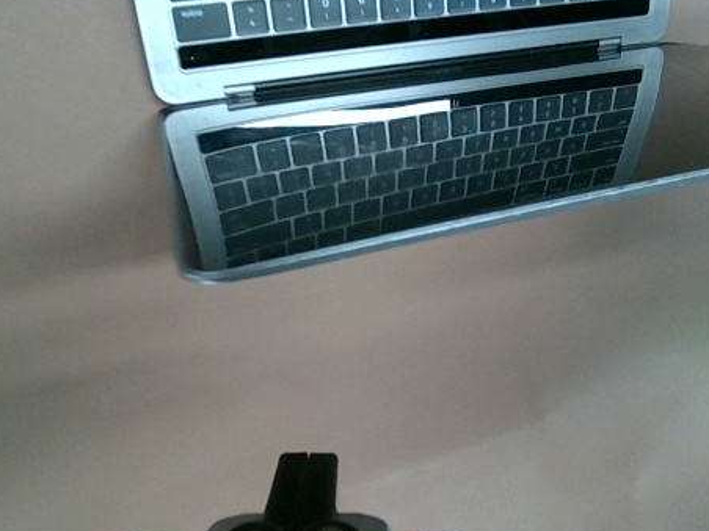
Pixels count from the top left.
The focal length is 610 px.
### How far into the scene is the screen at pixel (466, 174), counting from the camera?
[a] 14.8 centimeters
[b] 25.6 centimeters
b

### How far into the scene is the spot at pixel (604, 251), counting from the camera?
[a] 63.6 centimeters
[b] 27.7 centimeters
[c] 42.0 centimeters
c

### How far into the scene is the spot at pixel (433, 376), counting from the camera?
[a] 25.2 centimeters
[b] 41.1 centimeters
b

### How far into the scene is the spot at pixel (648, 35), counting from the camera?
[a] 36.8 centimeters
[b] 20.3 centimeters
a

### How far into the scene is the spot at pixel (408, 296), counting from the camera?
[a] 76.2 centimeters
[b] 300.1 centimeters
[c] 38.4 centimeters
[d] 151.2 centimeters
c

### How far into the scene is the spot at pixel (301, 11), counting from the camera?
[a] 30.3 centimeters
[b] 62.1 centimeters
a

